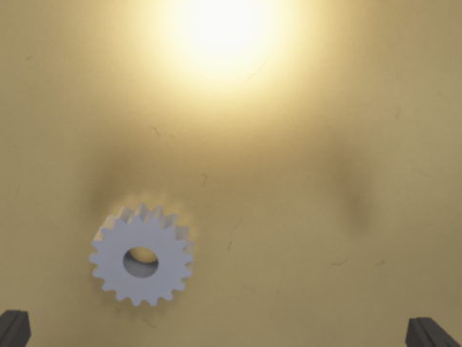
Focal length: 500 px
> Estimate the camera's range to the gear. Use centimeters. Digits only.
14.2
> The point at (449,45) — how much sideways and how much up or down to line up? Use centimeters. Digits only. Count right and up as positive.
[5.6, 6.0]
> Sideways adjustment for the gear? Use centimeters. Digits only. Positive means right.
-2.3
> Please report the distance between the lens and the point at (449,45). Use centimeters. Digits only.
12.1
